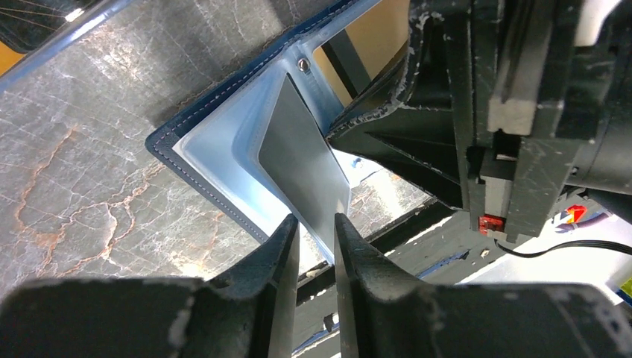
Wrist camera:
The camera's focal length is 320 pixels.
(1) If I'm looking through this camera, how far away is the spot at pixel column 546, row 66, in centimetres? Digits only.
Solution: 5.2
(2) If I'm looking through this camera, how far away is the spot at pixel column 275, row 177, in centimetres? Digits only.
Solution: 11.9
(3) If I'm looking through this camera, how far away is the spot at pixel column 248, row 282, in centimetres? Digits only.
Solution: 7.3
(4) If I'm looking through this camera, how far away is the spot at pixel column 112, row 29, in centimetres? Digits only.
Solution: 12.4
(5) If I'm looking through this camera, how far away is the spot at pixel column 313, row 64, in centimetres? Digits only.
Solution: 14.8
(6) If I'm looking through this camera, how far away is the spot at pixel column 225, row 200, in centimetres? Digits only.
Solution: 16.4
